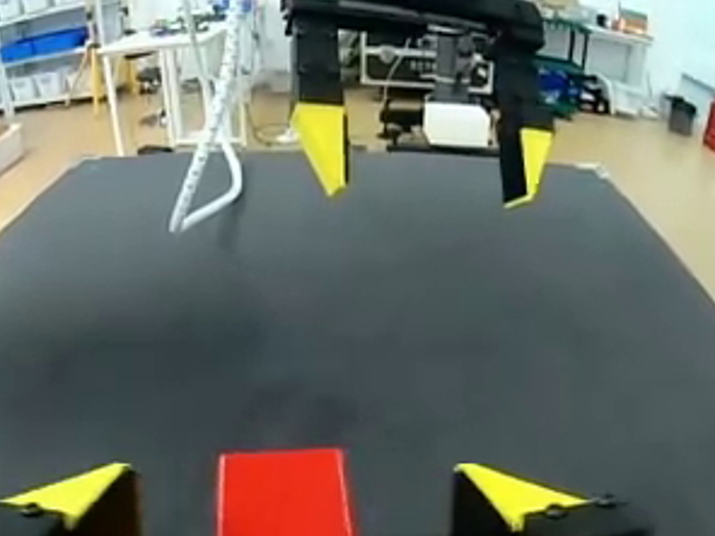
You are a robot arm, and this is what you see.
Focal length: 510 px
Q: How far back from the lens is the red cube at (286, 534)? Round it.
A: about 9 centimeters
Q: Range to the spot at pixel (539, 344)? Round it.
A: about 33 centimeters
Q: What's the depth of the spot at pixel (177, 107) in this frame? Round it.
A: about 275 centimeters
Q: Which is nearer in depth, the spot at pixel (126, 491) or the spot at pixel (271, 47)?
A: the spot at pixel (126, 491)
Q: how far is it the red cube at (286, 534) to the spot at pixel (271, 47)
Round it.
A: about 407 centimeters
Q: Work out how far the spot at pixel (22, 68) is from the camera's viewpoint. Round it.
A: about 369 centimeters
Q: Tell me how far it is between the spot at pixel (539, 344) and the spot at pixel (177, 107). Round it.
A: about 286 centimeters
